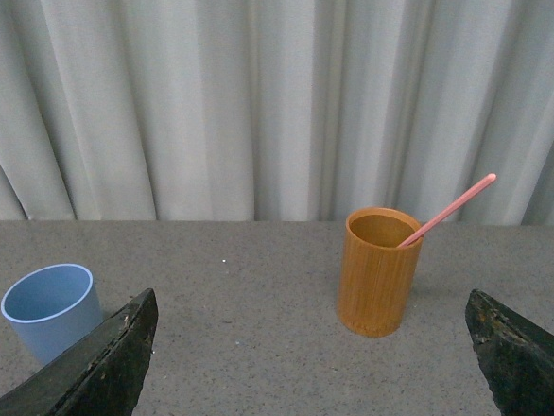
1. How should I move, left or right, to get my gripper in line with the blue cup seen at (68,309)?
left
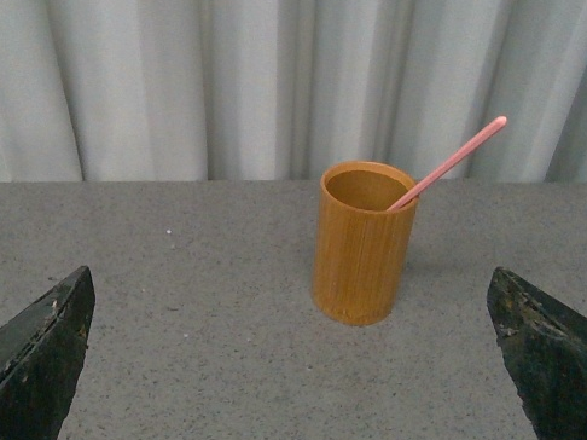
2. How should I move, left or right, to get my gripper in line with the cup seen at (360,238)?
right
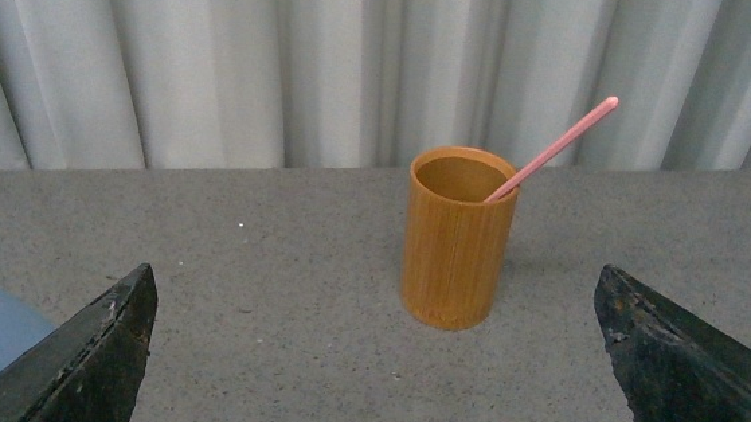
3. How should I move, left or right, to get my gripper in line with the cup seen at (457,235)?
right
